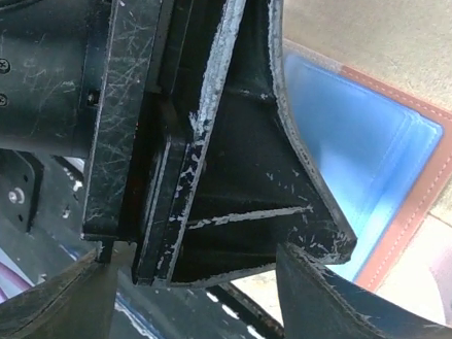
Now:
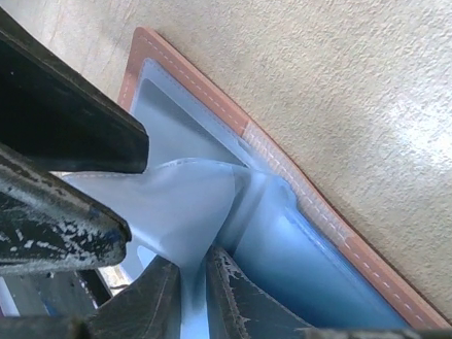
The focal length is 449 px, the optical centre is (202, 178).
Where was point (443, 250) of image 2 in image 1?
[360, 46]
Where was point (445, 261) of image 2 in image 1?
[362, 51]
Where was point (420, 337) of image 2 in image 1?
on the gripper
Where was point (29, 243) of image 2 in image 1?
moved
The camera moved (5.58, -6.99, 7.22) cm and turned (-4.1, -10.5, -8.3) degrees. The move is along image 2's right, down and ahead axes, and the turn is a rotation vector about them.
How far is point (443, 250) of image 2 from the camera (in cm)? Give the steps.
Same point in image 1: (360, 46)
Lens distortion: small
With the camera's turn undone = (360, 46) rotated by (4.1, 10.5, 8.3) degrees = (488, 30)
Shift in y = 30 − 250 = -220 px
Pixels from centre = 30 − 178 = -148 px
Depth = (focal length × move down − pixels from centre × move ahead) / shift = (449 × (-6.99) − (-148) × 7.22) / (-220) = (-3138.51 − (-1068.56)) / (-220) = -2069.95 / (-220) = 9.4 cm
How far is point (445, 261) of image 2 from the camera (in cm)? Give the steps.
Same point in image 1: (362, 51)
Lens distortion: small
With the camera's turn undone = (362, 51) rotated by (4.1, 10.5, 8.3) degrees = (489, 36)
Shift in y = 36 − 261 = -225 px
Pixels from centre = 36 − 178 = -142 px
Depth = (focal length × move down − pixels from centre × move ahead) / shift = (449 × (-6.99) − (-142) × 7.22) / (-225) = (-3138.51 − (-1025.24)) / (-225) = -2113.27 / (-225) = 9.4 cm
